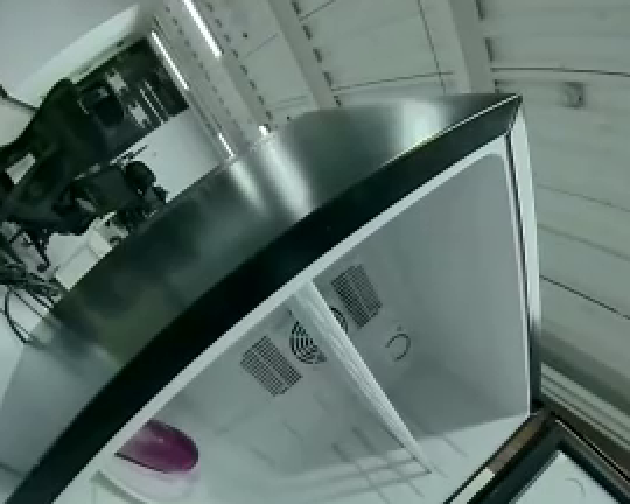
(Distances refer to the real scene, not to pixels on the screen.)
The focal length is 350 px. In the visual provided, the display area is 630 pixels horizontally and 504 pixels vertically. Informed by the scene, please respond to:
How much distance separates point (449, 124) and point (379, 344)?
332 mm

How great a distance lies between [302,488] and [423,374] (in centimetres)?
24.0

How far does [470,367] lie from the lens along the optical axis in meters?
0.40

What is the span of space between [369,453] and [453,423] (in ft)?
0.40

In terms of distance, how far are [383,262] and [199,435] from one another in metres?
0.31

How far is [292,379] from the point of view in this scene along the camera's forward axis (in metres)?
0.43

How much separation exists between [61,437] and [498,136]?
0.916 feet

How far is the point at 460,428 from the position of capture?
0.38 m

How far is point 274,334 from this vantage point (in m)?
0.41

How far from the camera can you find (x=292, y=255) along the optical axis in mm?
170

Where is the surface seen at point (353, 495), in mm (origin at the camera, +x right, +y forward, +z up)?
(39, 367, -301)

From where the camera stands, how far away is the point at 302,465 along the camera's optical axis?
16.87 inches

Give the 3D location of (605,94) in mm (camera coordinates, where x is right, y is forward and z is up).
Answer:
(1233, 1336, 834)

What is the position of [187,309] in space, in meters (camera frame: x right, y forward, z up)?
(-0.056, 0.155, -0.023)

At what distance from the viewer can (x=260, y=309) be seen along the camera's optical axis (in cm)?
16.6

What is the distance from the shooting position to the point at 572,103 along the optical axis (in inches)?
59.38

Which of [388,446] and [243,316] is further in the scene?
[388,446]

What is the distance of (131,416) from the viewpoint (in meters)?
0.15

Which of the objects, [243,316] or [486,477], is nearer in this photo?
[243,316]

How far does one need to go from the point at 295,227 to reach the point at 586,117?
6.412ft
